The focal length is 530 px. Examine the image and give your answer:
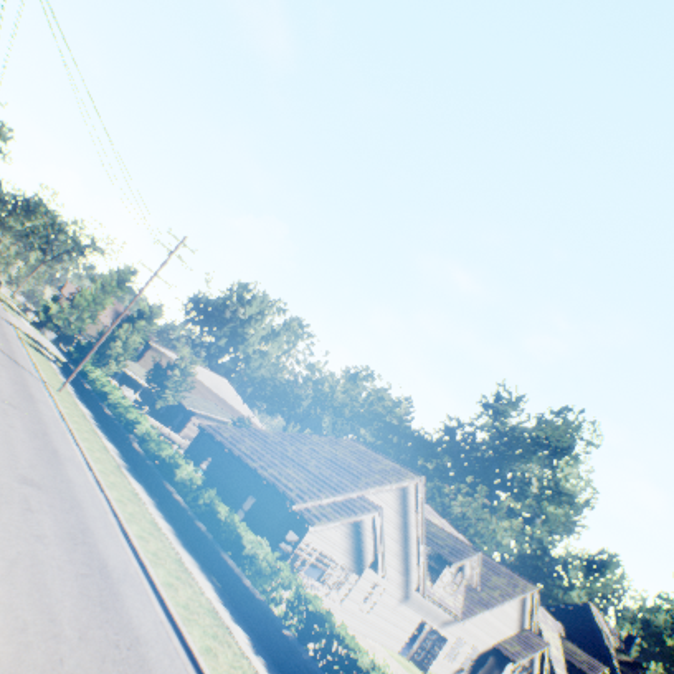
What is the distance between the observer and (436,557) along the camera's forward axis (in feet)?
90.5

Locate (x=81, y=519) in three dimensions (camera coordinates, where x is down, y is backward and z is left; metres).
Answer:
(4.93, -13.31, 6.85)

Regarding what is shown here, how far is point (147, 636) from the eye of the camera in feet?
31.8

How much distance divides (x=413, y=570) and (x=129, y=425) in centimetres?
1747

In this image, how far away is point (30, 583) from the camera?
8585 mm

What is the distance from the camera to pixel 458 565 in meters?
28.3

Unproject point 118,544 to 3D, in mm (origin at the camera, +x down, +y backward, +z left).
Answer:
(5657, -13438, 5949)

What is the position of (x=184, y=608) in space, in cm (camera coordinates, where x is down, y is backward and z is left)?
(667, -1200, 374)

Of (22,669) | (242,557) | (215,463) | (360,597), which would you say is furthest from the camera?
(215,463)

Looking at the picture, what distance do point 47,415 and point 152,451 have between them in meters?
5.12

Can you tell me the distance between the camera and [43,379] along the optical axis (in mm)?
30626

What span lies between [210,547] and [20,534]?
821cm

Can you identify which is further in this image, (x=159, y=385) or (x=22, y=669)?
(x=159, y=385)

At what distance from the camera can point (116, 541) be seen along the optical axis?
44.6 ft

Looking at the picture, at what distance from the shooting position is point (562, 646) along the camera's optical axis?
4320 cm

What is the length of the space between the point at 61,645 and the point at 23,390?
19.6 metres

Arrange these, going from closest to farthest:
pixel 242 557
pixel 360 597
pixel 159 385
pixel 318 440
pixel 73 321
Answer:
pixel 242 557, pixel 360 597, pixel 318 440, pixel 159 385, pixel 73 321

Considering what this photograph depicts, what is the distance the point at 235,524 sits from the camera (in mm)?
18162

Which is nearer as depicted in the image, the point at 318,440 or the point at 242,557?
the point at 242,557

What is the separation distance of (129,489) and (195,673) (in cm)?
1120

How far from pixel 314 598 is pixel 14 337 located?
119 ft

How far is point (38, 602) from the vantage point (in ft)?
27.0

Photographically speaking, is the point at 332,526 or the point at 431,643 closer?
the point at 332,526
